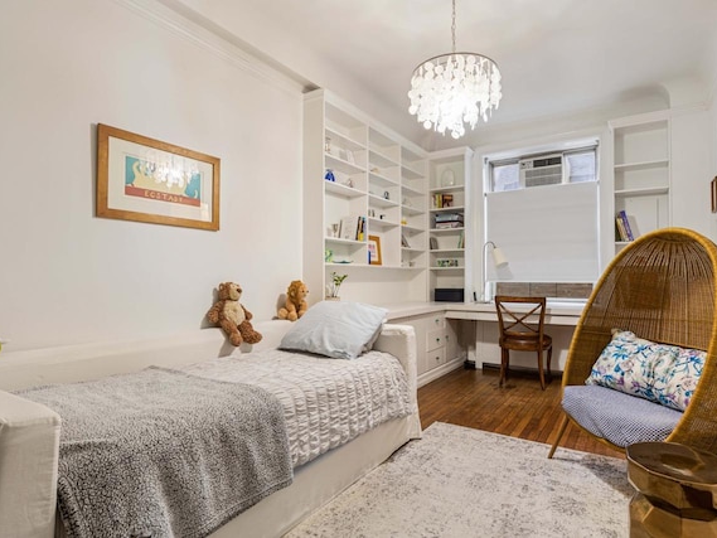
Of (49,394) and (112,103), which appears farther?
(112,103)

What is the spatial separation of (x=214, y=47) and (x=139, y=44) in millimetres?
500

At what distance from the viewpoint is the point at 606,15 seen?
2.65 m

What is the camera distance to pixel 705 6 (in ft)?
8.30

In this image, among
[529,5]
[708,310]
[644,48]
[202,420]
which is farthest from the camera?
[644,48]

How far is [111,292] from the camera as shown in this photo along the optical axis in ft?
6.90

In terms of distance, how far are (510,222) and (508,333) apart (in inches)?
53.3

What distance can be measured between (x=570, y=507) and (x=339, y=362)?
47.4 inches

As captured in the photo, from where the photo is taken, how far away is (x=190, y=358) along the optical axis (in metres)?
2.21

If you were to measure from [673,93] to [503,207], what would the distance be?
5.65ft

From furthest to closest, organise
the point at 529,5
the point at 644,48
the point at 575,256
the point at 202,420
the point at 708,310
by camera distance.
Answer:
the point at 575,256
the point at 644,48
the point at 529,5
the point at 708,310
the point at 202,420

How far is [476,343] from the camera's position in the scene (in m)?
4.45

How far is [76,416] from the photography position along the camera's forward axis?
1266mm

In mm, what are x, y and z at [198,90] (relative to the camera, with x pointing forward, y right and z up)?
(2528, -966, 1083)

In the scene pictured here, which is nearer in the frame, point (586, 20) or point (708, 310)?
point (708, 310)

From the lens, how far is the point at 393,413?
86.6 inches

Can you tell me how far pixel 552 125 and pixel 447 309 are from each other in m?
2.25

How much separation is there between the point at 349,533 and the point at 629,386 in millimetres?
1470

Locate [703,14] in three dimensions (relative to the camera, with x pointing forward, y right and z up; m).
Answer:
(2.61, 2.24, 1.65)

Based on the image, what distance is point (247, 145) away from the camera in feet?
9.31

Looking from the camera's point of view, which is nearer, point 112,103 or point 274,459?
point 274,459

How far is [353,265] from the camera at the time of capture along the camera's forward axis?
3.54 meters

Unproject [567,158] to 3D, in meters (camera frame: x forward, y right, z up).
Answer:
(4.27, 2.20, 1.16)
